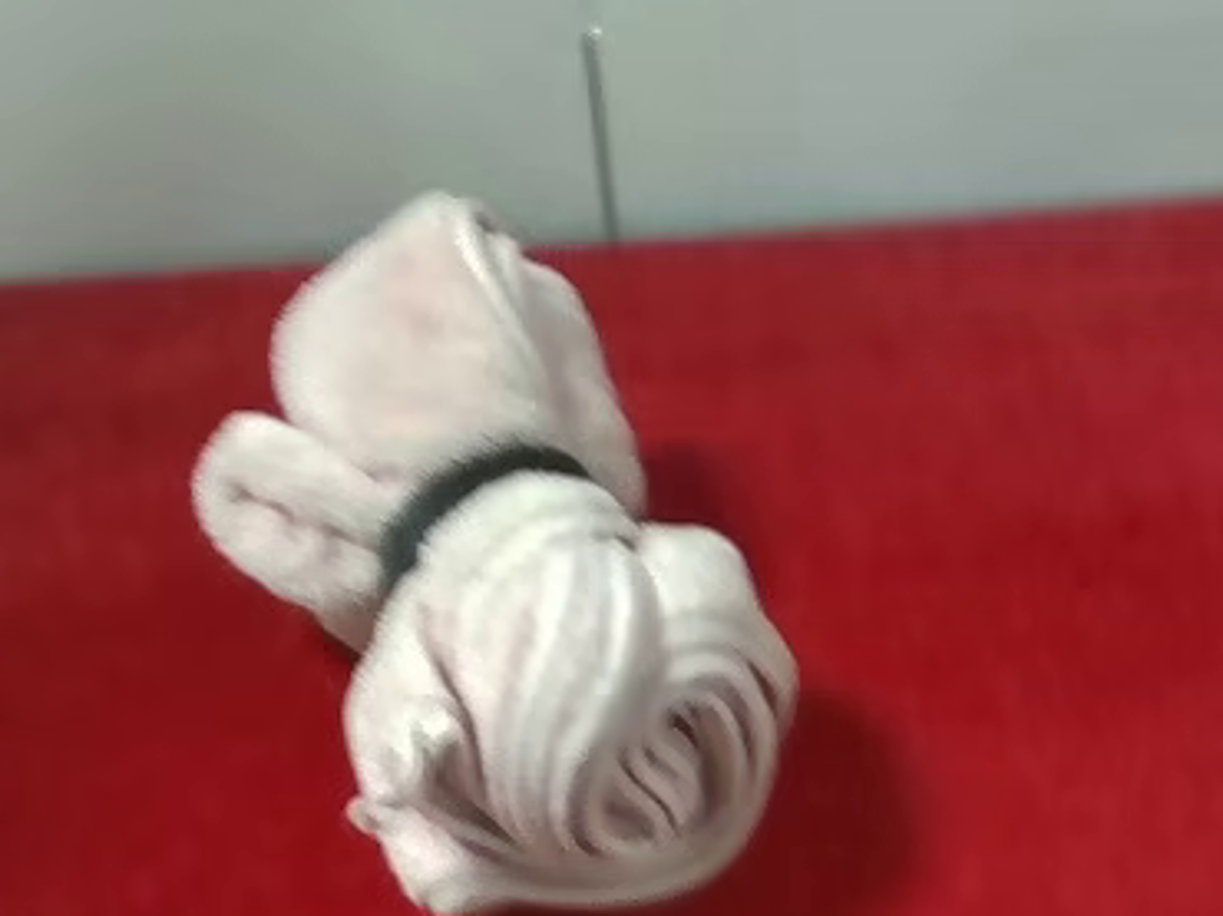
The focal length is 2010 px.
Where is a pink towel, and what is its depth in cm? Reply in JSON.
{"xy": [570, 706], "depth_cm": 42.5}
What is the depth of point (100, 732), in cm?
52.5
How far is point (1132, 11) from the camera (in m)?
0.65
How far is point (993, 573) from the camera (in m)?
0.56
